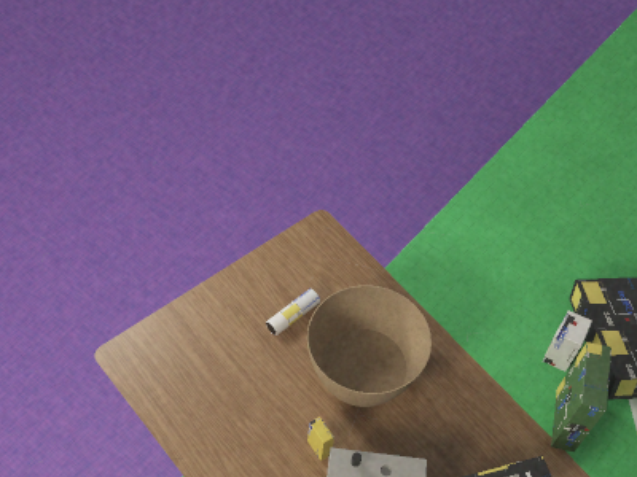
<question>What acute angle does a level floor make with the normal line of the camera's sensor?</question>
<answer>55 deg</answer>
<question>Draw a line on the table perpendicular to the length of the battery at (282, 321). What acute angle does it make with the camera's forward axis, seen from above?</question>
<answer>43 deg</answer>
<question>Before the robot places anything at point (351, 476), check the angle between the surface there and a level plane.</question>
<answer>0 deg</answer>
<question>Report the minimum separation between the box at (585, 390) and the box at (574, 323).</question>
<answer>1 inch</answer>
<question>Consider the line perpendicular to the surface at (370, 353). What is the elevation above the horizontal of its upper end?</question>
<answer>90 deg</answer>
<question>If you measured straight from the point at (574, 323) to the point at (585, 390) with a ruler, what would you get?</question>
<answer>5 inches</answer>
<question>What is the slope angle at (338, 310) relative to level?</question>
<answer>76 deg</answer>
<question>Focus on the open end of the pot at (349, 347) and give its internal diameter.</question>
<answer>5 inches</answer>
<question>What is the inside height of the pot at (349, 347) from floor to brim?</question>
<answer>3 inches</answer>
